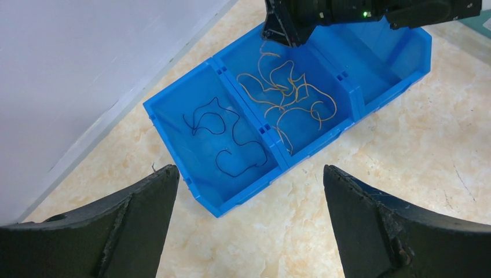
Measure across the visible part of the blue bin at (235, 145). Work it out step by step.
Actual size ≈ 24.4 cm
Edges: (253, 29), (329, 142)
Size in pixels = sqrt((329 - 253)^2 + (142 - 29)^2) = 136 px
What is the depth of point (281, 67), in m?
0.54
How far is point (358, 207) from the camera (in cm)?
10.0
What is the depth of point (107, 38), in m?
0.48
